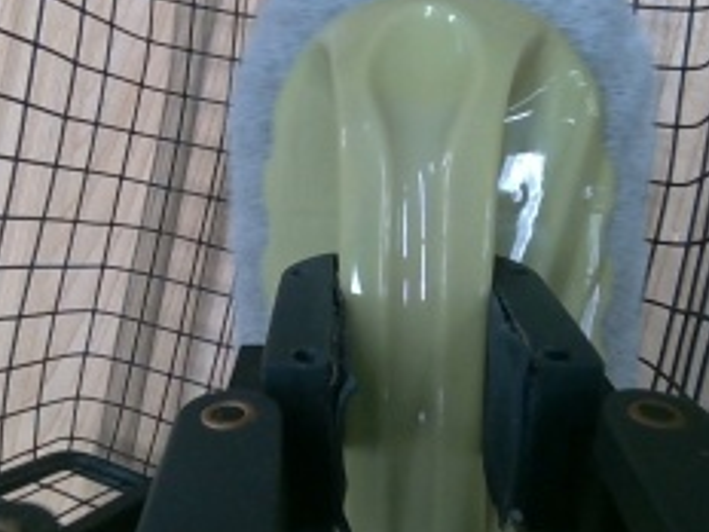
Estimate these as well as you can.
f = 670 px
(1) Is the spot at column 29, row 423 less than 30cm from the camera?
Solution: yes
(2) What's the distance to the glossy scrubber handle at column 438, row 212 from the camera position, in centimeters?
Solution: 8.7cm
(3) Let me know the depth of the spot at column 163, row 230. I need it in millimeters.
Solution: 193mm
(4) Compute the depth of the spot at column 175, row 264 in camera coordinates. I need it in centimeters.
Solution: 19.2cm
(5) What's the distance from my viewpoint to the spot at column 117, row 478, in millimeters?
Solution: 195mm
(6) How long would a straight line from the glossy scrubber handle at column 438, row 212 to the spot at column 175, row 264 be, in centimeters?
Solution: 12.2cm
